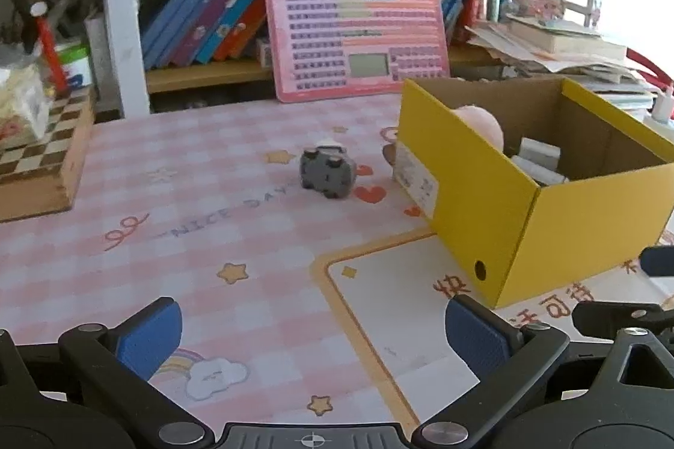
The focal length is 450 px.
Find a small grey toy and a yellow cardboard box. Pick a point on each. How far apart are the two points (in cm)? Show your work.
Small grey toy: pixel (328, 171), depth ≈ 46.2 cm
Yellow cardboard box: pixel (522, 238), depth ≈ 29.9 cm
Gap in the image plane ≈ 14.6 cm
Depth gap = 46.2 − 29.9 = 16.3 cm
Distance = √(gap in the image plane² + depth gap²) = √(14.6² + 16.3²) = 21.9 cm
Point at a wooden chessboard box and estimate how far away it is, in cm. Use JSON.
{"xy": [27, 181], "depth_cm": 40.9}
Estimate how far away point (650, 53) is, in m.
1.171
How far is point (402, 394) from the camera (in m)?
0.279
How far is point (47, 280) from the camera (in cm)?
35.3
